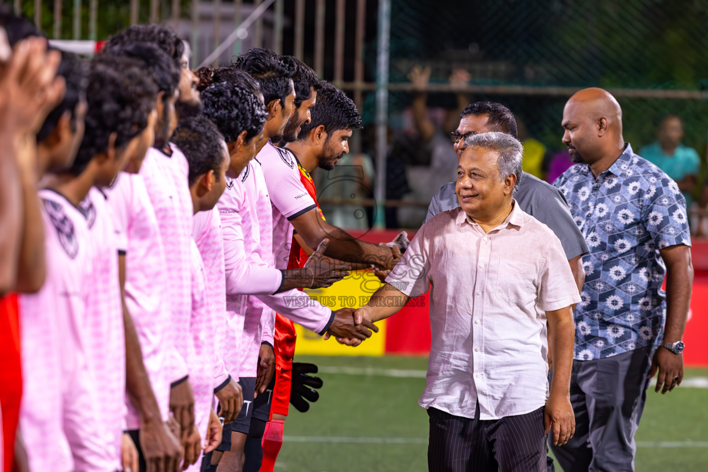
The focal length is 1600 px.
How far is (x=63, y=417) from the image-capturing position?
13.0 feet

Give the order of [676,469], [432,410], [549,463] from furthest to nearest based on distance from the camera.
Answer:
[676,469], [549,463], [432,410]

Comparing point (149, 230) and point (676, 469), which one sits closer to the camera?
point (149, 230)

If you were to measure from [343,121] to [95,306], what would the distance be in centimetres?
484

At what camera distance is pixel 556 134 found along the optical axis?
1839 cm

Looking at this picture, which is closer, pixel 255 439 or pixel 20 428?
pixel 20 428

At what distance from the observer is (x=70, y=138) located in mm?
3736

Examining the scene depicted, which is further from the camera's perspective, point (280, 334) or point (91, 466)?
point (280, 334)

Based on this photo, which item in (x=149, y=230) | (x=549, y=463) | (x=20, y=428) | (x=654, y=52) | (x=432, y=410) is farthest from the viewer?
(x=654, y=52)

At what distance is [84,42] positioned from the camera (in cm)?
1712

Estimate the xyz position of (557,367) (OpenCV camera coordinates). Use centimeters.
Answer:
(88, 57, 689)

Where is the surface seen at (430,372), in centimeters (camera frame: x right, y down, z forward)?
(34, 60, 699)

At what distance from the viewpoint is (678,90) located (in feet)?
58.4

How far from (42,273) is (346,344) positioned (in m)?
4.48

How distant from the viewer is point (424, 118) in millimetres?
18203

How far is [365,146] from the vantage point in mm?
17984

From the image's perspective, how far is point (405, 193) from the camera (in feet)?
59.9

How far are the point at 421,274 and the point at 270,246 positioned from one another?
77cm

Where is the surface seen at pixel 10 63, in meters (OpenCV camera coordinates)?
(-0.73, -0.37, 3.40)

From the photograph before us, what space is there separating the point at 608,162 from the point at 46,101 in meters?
6.04

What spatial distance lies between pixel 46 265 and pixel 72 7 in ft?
67.8

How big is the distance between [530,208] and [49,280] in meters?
4.32

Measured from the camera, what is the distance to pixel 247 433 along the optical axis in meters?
7.81
